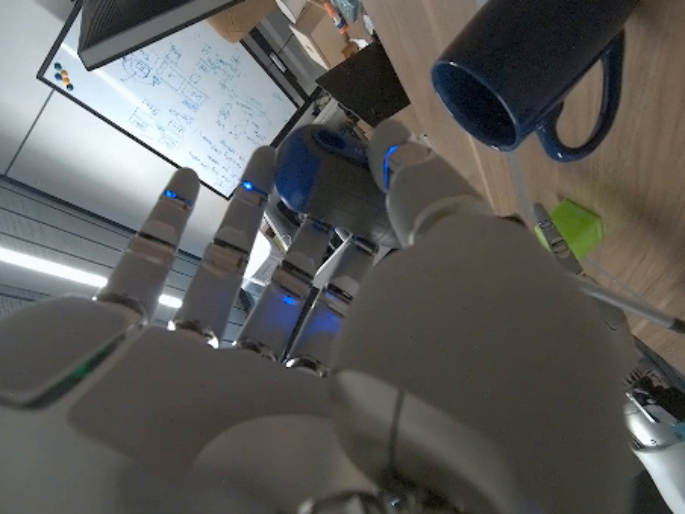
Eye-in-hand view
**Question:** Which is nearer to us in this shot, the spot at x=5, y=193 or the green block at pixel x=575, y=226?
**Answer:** green block at pixel x=575, y=226

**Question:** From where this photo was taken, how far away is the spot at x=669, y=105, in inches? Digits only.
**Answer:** 11.0

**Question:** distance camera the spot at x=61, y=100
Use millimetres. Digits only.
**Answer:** 1765

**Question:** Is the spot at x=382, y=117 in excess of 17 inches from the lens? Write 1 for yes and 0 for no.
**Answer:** 1

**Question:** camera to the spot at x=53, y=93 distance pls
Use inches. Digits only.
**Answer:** 68.1

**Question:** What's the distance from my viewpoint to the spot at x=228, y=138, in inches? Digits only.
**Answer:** 84.9

